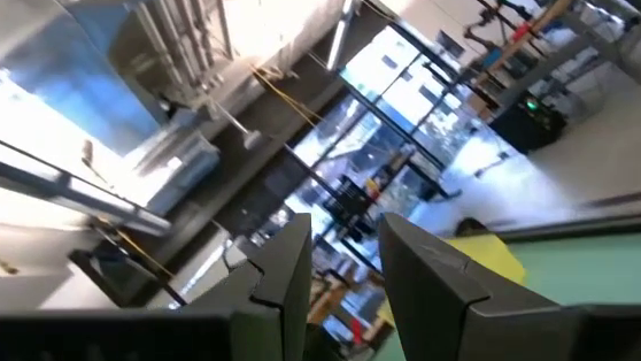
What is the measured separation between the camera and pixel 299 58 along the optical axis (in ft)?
16.58

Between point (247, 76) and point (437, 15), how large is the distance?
2.37 meters

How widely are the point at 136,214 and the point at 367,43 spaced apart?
3.50 metres

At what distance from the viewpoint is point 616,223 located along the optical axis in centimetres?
43.1

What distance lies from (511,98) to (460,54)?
105.0 centimetres

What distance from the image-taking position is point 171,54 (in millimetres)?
3260

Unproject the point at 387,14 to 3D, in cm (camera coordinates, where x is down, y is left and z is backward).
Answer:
(-220.6, -89.0, -489.5)

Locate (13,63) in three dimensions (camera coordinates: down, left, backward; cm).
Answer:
(-52.1, 137.5, -163.2)

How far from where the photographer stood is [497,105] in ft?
12.58

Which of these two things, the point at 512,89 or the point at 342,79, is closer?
the point at 512,89

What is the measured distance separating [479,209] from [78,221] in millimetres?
4104

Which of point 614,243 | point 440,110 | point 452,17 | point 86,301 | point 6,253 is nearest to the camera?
point 614,243

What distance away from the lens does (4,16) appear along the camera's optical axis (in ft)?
5.18

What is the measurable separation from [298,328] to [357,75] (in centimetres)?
505.9

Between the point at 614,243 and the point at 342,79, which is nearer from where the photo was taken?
the point at 614,243

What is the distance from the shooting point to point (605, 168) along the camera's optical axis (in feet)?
7.85

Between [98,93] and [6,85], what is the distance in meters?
0.59

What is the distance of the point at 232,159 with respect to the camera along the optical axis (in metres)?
4.83

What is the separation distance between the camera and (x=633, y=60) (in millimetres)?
2998

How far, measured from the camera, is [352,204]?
462.6cm

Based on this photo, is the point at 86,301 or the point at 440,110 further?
the point at 440,110

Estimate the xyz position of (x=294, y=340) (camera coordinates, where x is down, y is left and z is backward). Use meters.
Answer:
(0.031, 0.005, -0.074)

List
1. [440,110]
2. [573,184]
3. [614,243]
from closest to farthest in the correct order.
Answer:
[614,243]
[573,184]
[440,110]
